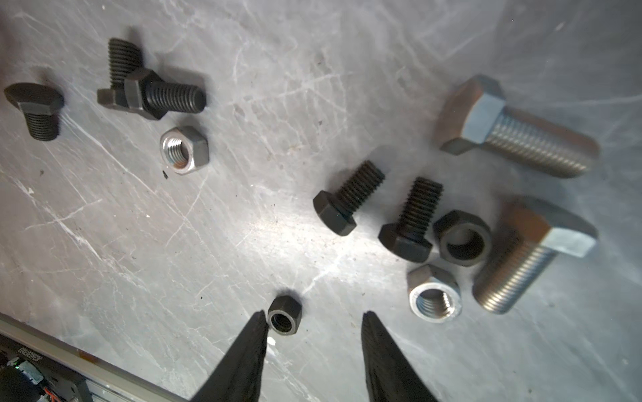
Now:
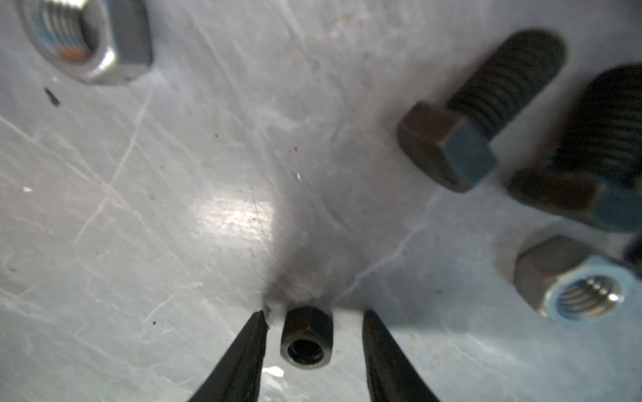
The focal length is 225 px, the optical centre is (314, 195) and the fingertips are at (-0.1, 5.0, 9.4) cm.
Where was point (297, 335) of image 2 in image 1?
[276, 310]
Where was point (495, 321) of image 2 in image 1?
[403, 320]
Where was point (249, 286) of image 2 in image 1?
[253, 279]
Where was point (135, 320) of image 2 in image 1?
[191, 295]
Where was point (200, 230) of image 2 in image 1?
[227, 244]
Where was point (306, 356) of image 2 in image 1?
[282, 326]
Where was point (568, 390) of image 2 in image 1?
[469, 382]
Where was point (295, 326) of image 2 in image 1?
[275, 305]
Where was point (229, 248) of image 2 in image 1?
[242, 255]
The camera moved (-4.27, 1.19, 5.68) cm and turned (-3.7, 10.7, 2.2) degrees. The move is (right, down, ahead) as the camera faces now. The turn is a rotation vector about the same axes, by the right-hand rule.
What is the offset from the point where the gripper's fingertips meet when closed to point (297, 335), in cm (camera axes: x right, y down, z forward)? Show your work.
In image 1: (276, 310)
Lens distortion: small
Without the rotation = (276, 310) rotated by (3.7, -10.7, -2.2) degrees = (237, 299)
Shift in x = 237 - 297 = -60 px
Pixels from centre = 237 - 314 = -77 px
Depth = (focal length · move right - pixels from centre · move ahead) / shift = (225 · (-4.27) - (-77) · 5.68) / (-60) = (-960.75 - (-437.36)) / (-60) = -523.39 / (-60) = 8.7 cm
Right of the camera ≈ -0.7 cm
Down from the camera ≈ 5.1 cm
Offset = (right, down, depth) - fingertips = (-0.7, 5.1, 8.7) - (-0.1, 5.0, 9.4) = (-0.6, 0.1, -0.7) cm
If I closed now, would that point be between the fingertips? yes
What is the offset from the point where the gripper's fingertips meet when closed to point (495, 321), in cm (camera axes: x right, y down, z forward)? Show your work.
In image 1: (403, 320)
Lens distortion: small
Without the rotation = (403, 320) rotated by (3.7, -10.7, -2.2) degrees = (359, 293)
Shift in x = 359 - 495 = -136 px
Pixels from centre = 359 - 314 = 45 px
Depth = (focal length · move right - pixels from centre · move ahead) / shift = (225 · (-4.27) - 45 · 5.68) / (-136) = (-960.75 - 255.6) / (-136) = -1216.35 / (-136) = 8.9 cm
Right of the camera ≈ 7.2 cm
Down from the camera ≈ 4.7 cm
Offset = (right, down, depth) - fingertips = (7.2, 4.7, 8.9) - (-0.1, 5.0, 9.4) = (7.3, -0.3, -0.5) cm
If I closed now, would that point be between the fingertips? no
